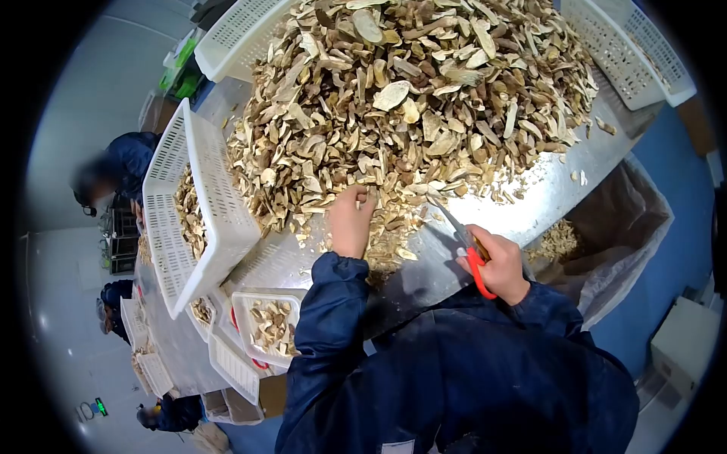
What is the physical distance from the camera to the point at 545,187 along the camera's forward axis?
1.120 feet

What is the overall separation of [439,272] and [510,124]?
0.29 metres

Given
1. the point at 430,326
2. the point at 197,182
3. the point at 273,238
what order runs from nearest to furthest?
the point at 430,326 → the point at 197,182 → the point at 273,238

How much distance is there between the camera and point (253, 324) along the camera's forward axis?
22.52 inches

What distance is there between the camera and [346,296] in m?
0.36

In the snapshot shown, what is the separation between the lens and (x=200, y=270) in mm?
368

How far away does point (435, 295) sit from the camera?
0.42 meters

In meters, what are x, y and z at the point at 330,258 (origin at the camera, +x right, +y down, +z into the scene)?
(-0.070, 0.028, 0.354)

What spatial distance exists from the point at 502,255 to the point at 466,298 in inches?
6.62

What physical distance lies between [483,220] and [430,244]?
0.11 m

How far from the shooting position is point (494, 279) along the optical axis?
30.5cm

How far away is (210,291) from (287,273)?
0.35m

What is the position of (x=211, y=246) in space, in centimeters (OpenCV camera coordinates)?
(-29.7, 1.0, 34.6)

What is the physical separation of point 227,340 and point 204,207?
55.2 cm

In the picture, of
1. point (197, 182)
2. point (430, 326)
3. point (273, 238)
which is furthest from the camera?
point (273, 238)

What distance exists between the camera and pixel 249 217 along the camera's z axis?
1.700 feet

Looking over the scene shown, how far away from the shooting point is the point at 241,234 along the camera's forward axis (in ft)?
1.52

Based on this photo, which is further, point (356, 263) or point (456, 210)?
point (456, 210)

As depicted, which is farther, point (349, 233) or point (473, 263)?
point (349, 233)

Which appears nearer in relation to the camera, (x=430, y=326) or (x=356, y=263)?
(x=430, y=326)

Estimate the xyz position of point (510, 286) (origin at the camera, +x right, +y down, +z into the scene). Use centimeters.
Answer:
(19.9, 6.7, 29.9)

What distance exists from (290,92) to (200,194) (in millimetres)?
255

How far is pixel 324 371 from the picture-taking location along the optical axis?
0.30 metres
